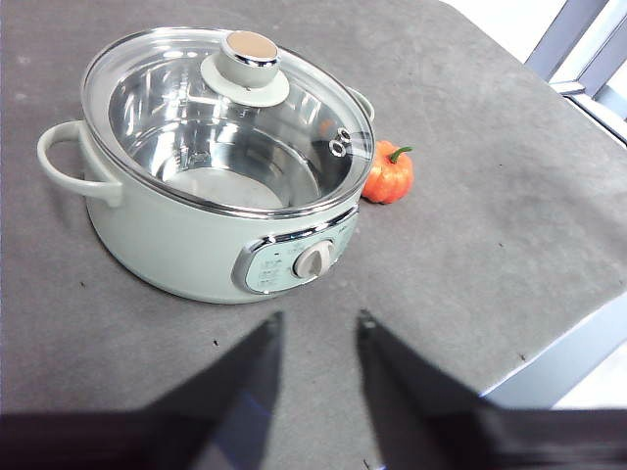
Relative to the orange pumpkin, tell me if the pot at pixel <227, 152> is right or left in the image. Answer: left
Taking the orange pumpkin as the fixed target, in which direction, right or left, must the lid travel within the frame? Answer: right
